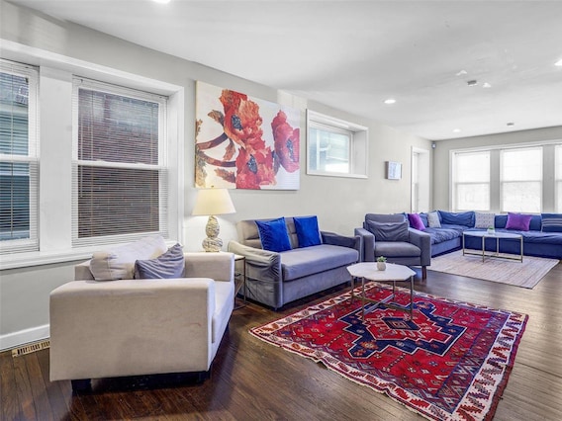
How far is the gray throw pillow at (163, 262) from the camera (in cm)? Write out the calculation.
Endpoints: (135, 262), (184, 262)
Physical span ≈ 35.0 cm
Apparent span = 184 − 135 = 49 px
Focal length ≈ 300 px
Depth = focal length × physical span ÷ apparent span = 300 × 35.0 ÷ 49 = 214.3 cm
